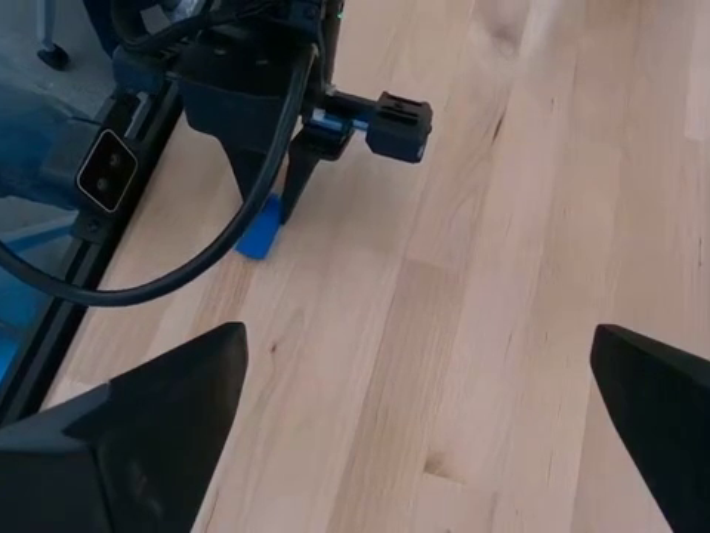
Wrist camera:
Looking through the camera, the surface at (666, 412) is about 3 in away.
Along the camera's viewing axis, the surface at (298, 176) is 12 in out.
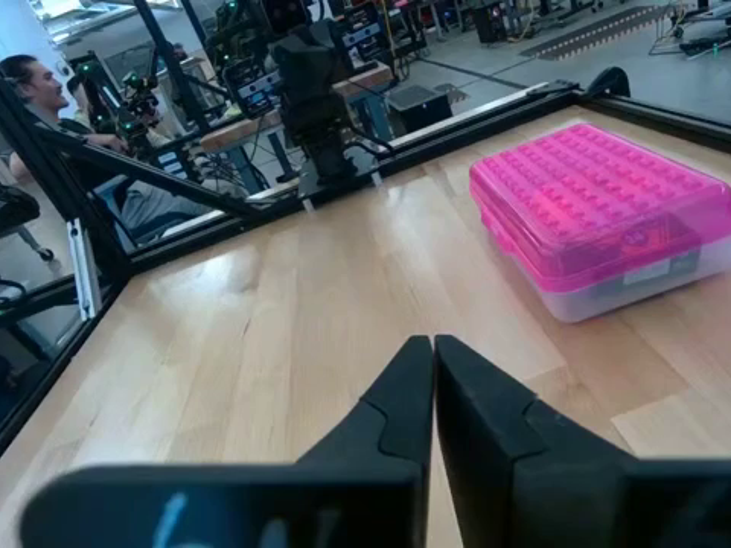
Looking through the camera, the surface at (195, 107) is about 81 in away.
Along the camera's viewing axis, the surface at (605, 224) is 12 in out.
